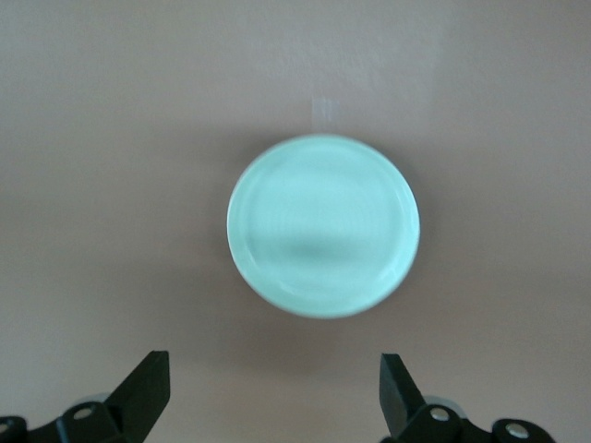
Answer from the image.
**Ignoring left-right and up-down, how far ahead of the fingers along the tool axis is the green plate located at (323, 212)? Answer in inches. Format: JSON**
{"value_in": 7.7}

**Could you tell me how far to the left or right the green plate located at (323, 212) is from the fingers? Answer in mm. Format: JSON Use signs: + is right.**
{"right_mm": 35}

